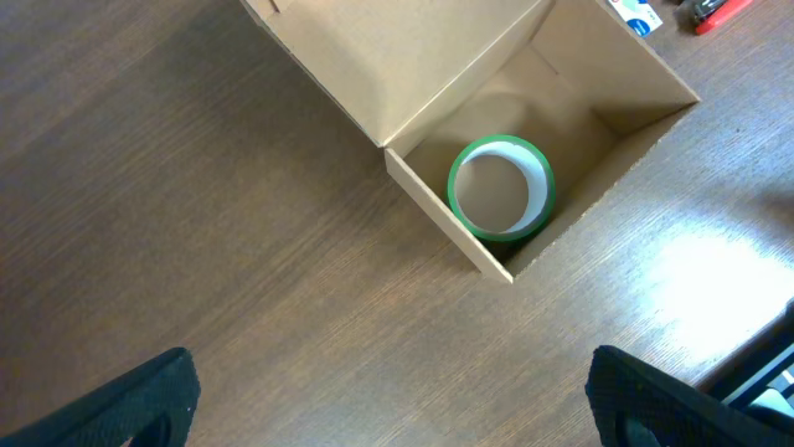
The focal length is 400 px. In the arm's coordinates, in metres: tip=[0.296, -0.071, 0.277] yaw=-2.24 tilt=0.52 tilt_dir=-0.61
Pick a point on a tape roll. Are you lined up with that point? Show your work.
Tape roll: pixel (500, 184)
Where the gripper would land: (407, 279)
Offset right in the picture: about 0.088 m
Offset up in the picture: about 0.091 m
Picture right, in the arm's axes = (cos(yaw), sin(yaw)) = (cos(-2.24), sin(-2.24)) = (-0.620, -0.784)
Picture up, in the arm's axes = (-sin(yaw), cos(yaw)) = (0.784, -0.620)
Move = offset right * picture right + offset up * picture up = 0.088 * (-0.620, -0.784) + 0.091 * (0.784, -0.620) = (0.017, -0.125) m
Target = tip + move = (0.296, -0.071) + (0.017, -0.125) = (0.313, -0.196) m
Distance to move = sqrt(0.017^2 + (-0.125)^2) = 0.126 m
Lined up (within 0.02 m)? 0.126 >= 0.02, so no
